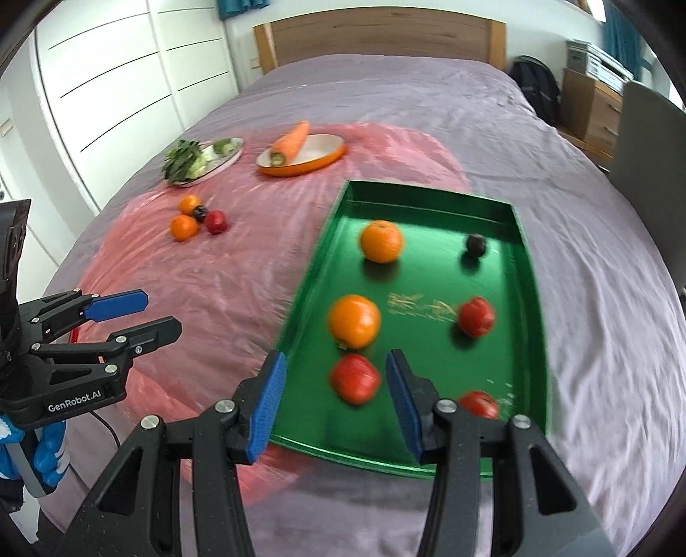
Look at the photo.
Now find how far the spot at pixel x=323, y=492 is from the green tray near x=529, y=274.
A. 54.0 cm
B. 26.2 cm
B
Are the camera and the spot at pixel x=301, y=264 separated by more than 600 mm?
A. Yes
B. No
B
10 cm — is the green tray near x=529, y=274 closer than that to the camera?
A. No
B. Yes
A
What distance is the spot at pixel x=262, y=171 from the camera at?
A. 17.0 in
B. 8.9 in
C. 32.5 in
A
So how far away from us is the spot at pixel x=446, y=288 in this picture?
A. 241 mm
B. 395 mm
A
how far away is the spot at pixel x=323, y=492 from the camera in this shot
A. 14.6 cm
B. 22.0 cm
A
